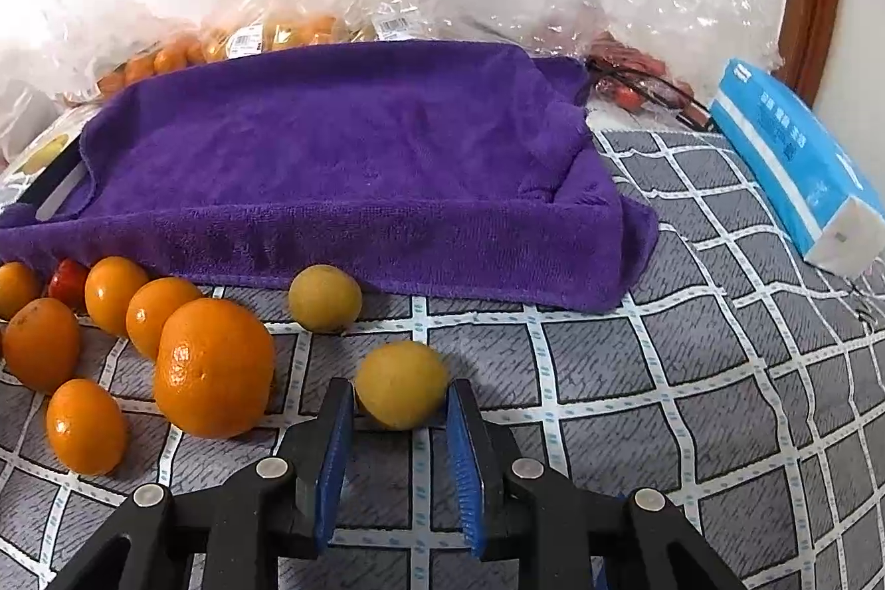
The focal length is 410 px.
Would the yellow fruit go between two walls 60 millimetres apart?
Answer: Yes.
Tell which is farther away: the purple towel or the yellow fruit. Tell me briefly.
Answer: The more distant is the purple towel.
